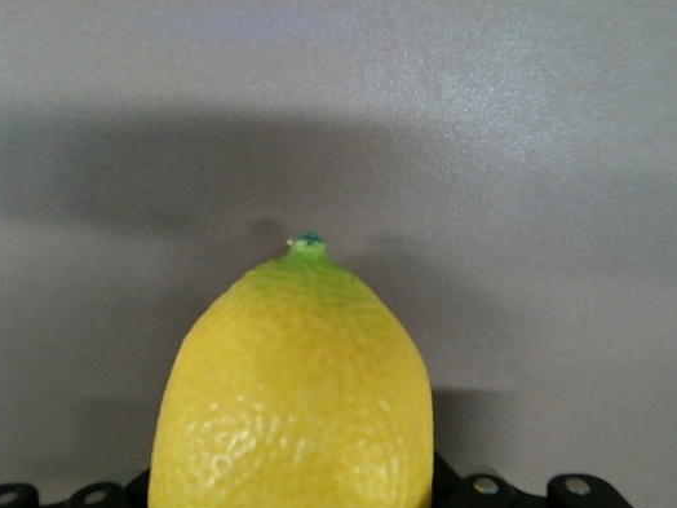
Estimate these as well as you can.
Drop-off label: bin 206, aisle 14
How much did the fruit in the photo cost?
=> Can't tell from the photo
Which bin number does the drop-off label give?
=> The label gives bin 206.
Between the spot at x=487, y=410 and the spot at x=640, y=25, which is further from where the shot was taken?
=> the spot at x=487, y=410
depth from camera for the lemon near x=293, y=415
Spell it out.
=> nine centimetres
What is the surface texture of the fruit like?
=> Bumpy and shiny
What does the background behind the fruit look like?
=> It is a plain grey surface with soft shadows across it.
